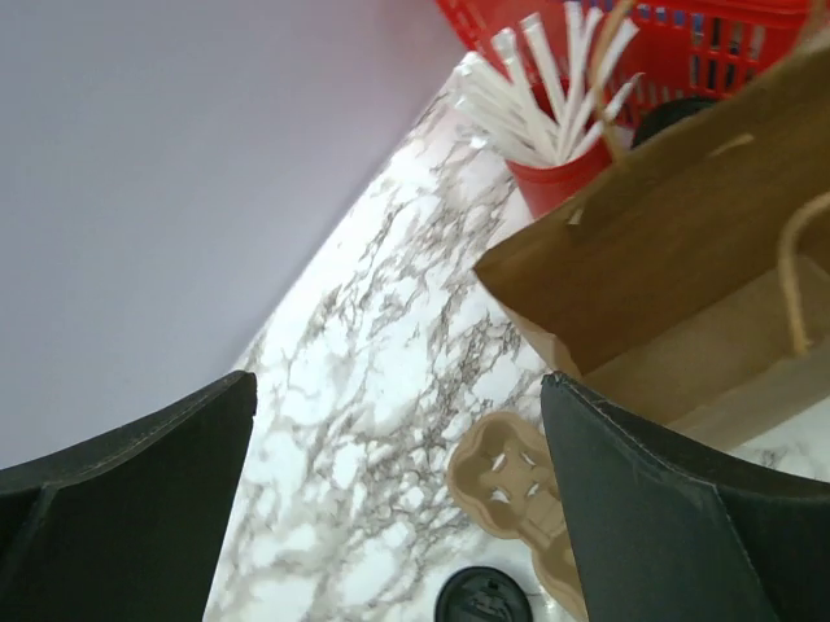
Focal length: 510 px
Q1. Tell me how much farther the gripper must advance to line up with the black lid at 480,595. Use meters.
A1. 0.022 m from the fingertips.

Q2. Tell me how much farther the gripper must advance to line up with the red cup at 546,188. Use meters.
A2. 0.322 m from the fingertips.

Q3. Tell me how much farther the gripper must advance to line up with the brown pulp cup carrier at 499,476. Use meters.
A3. 0.130 m from the fingertips.

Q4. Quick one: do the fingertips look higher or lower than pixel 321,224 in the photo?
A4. In the photo, the fingertips appear lower than pixel 321,224.

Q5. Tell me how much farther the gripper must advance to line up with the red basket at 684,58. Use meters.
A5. 0.368 m from the fingertips.

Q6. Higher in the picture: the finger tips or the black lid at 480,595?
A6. In the picture, the finger tips appear higher than the black lid at 480,595.

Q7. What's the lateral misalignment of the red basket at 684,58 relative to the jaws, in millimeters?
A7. Around 236 mm right.

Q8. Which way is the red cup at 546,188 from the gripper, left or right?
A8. Right for the red cup at 546,188.

